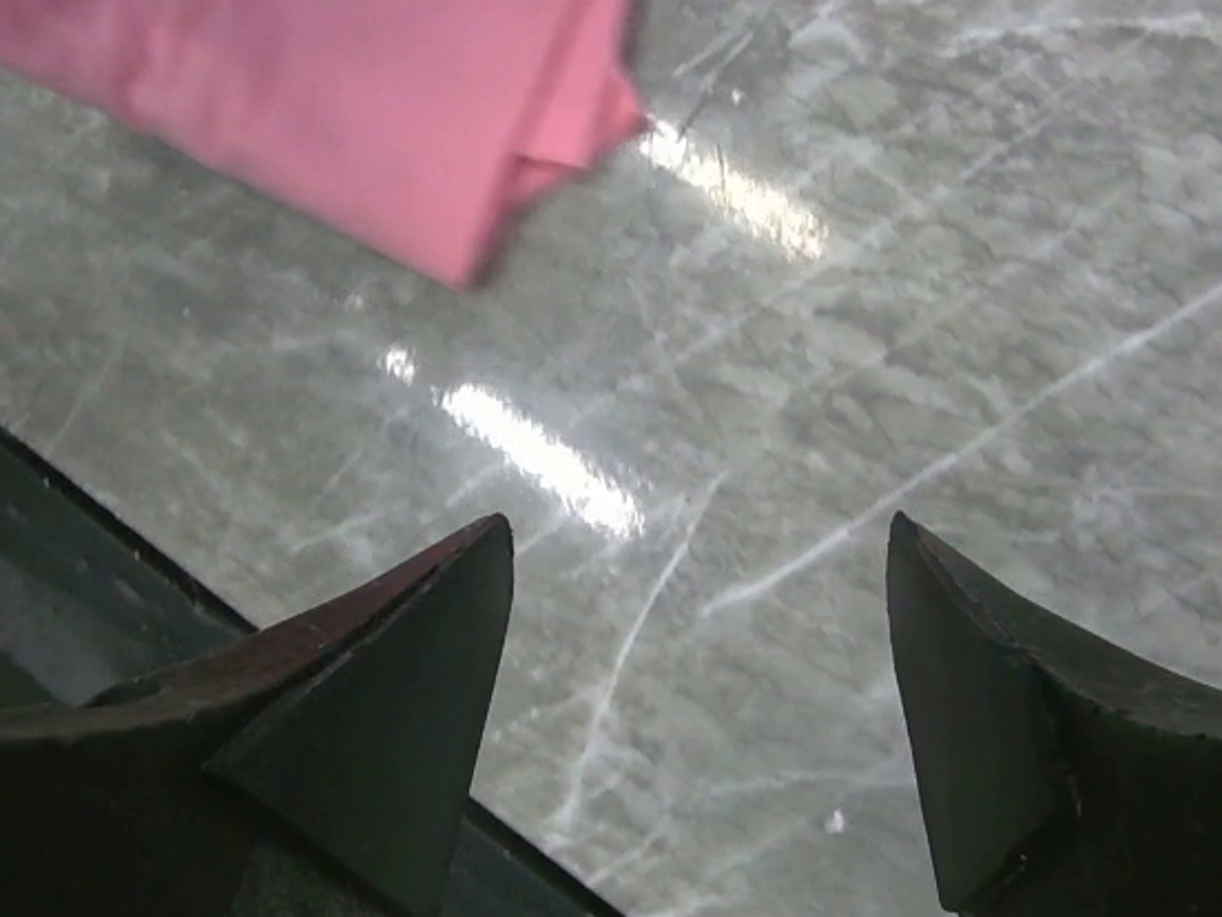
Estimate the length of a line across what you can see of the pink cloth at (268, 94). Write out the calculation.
Real size ≈ 19.9 cm
Endpoints: (65, 94), (634, 94)
Size in pixels = 634 - 65 = 569 px
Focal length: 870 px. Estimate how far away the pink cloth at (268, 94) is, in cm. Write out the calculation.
Distance from the camera = focal length * real size / size in pixels = 870 * 19.9 / 569 = 30.4 cm
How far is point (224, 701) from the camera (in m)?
0.072
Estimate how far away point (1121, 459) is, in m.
0.275
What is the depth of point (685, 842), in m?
0.298
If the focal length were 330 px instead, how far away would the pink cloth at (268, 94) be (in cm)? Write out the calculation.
Distance from the camera = focal length * real size / size in pixels = 330 * 19.9 / 569 = 11.5 cm
